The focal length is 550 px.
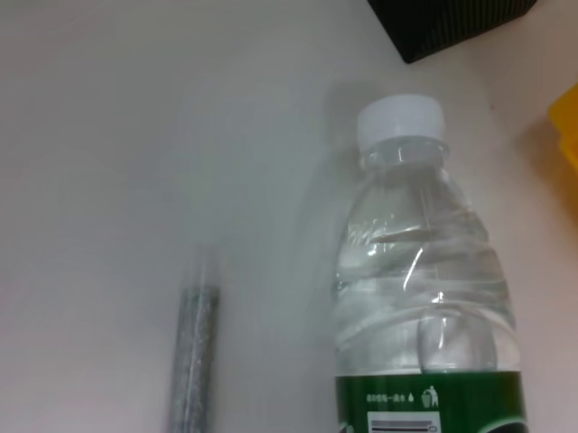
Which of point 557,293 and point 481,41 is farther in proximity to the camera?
point 481,41

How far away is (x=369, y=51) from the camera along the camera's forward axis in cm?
24.7

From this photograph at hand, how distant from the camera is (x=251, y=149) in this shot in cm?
22.6

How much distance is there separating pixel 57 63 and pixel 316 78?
107 millimetres

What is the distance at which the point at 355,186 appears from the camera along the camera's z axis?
0.746ft

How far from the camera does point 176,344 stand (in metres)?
0.200

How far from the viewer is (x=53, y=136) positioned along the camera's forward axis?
0.710 feet

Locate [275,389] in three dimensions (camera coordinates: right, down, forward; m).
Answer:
(-0.007, 0.063, 0.201)

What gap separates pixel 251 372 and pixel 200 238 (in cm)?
5.4

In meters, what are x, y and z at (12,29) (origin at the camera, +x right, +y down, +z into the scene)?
(-0.116, -0.078, 0.227)

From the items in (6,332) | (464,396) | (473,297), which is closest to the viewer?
(464,396)

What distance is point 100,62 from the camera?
0.228 meters

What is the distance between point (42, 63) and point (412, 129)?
0.493 ft

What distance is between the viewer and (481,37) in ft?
0.844

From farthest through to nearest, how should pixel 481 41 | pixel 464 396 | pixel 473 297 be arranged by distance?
pixel 481 41, pixel 473 297, pixel 464 396

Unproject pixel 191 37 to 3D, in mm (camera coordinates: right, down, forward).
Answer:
(-44, -78, 237)

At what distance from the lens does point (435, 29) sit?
22.5cm

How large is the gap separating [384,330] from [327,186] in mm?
74

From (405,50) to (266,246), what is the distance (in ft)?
0.353

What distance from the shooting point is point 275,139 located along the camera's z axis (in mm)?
229

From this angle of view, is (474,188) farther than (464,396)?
Yes

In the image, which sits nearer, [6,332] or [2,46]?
[6,332]

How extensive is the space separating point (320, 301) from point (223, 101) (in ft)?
0.304
